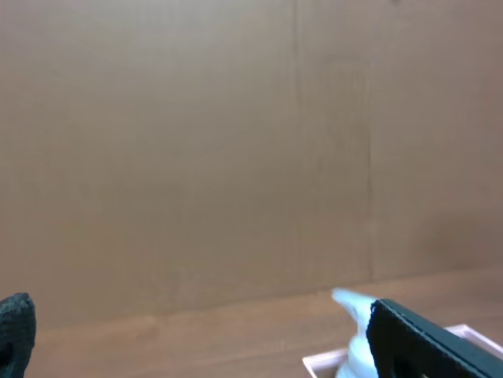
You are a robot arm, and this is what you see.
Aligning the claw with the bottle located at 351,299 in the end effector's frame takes 0.139 m right and 0.161 m down.
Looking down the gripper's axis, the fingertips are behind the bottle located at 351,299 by 0.171 m.
